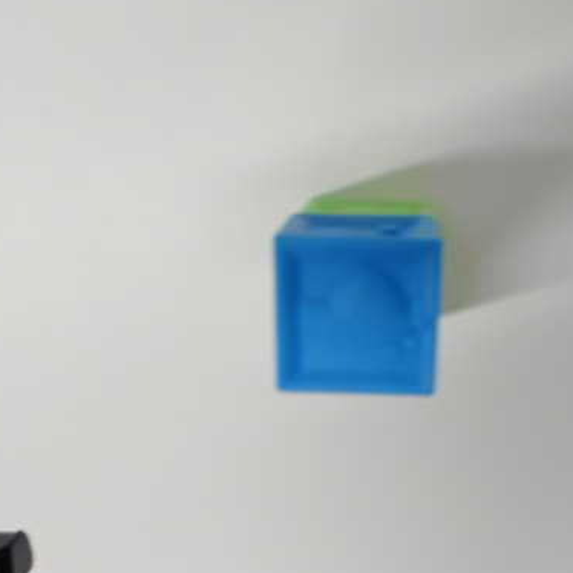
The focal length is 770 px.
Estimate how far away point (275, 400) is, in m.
0.37
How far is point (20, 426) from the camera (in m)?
0.38
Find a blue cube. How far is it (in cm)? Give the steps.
Position in the image: (357, 276)
Endpoints: (278, 302), (441, 304)
Size in the image = sqrt((441 - 278)^2 + (304 - 302)^2) = 163 px
Actual size: about 5.2 cm
Depth = focal length * actual size / size in the image = 770 * 5.2 / 163 = 24.6 cm
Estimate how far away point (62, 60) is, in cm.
32.7
